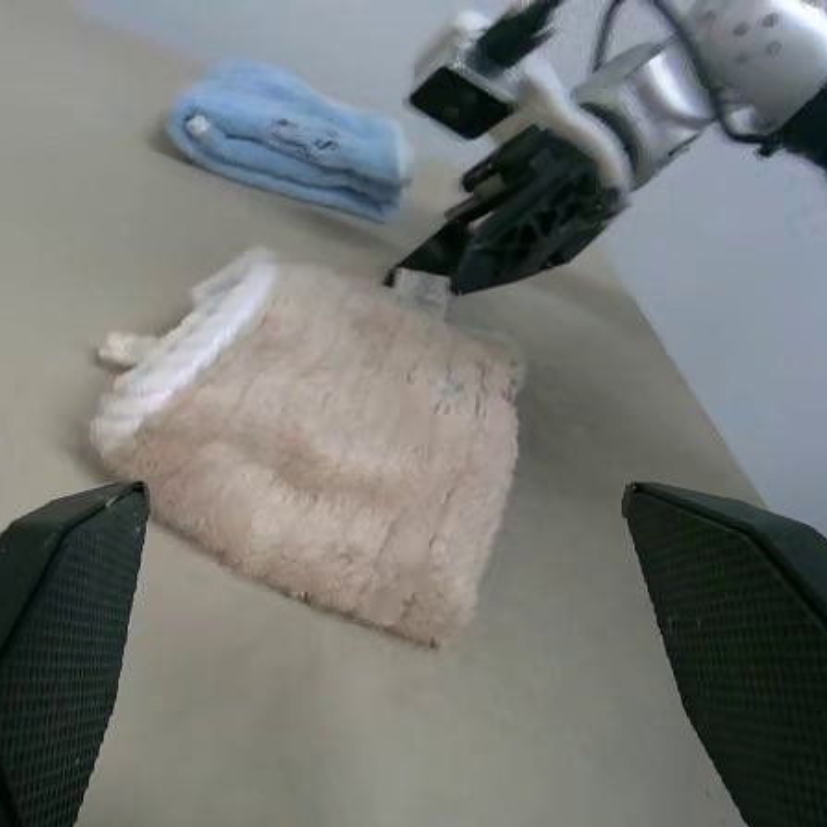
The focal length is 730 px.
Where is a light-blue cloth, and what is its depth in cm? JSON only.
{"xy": [250, 121], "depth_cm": 40.0}
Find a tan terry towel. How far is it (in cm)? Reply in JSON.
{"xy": [313, 426], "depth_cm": 20.9}
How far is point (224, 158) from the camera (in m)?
0.41
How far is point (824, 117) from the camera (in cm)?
30.0
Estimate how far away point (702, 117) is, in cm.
31.8
